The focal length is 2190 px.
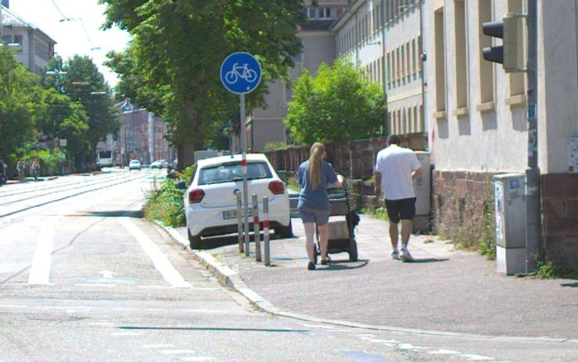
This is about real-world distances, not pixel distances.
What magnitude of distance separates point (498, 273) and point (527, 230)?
1.22 metres

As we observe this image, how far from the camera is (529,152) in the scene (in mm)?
26129

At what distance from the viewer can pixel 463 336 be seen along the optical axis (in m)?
19.6

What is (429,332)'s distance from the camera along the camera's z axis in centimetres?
1979

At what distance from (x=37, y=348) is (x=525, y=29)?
825 centimetres

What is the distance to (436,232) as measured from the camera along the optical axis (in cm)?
3451

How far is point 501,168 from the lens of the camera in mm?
28843

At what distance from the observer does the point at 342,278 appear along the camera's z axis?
2677 centimetres

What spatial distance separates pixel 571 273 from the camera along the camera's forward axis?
23.2m

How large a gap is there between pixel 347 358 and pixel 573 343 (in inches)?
117

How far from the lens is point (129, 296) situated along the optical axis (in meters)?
24.1

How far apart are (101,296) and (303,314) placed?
9.51 ft

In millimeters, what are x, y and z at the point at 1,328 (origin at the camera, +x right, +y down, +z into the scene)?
(-2559, 1300, 19435)

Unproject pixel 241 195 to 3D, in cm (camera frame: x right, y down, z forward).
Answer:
(-77, 24, 3552)

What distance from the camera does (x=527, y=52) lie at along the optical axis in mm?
23441

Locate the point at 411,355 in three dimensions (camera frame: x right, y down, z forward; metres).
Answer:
(0.95, 1.34, 17.08)
